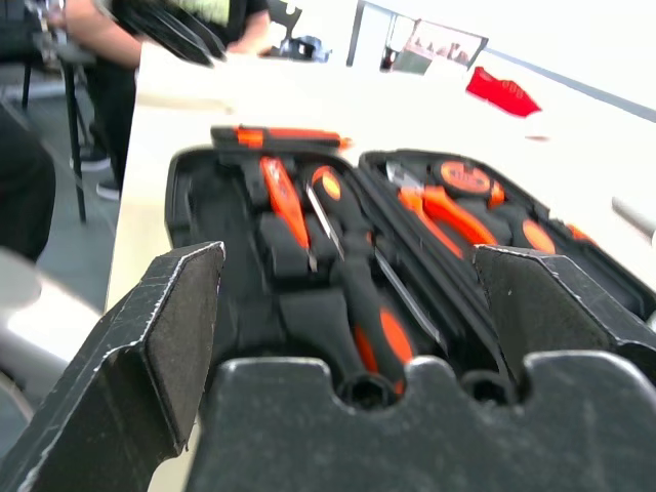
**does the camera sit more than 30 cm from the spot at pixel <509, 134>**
Yes.

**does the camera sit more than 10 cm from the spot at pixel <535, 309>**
No.

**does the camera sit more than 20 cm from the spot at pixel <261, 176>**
Yes.

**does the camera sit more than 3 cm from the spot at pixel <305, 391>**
Yes.

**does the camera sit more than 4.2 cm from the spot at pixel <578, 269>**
Yes.

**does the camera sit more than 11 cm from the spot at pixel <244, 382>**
No.

